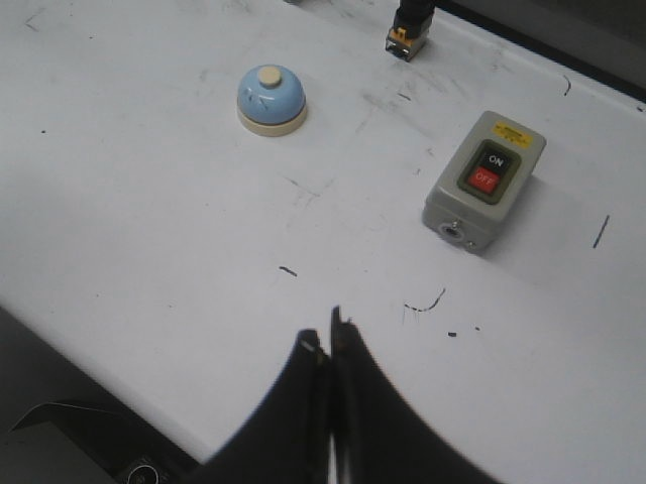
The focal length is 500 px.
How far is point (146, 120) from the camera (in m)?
0.44
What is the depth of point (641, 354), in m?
0.37
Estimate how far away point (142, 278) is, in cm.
37.1
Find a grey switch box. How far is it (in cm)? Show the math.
Location: (471, 199)
Opposite edges: (448, 241), (514, 121)
Size in pixels = sqrt((514 - 448)^2 + (241 - 121)^2) = 137 px
True size: about 10.9 cm
Distance from the camera = focal length * true size / size in pixels = 500 * 10.9 / 137 = 39.8 cm
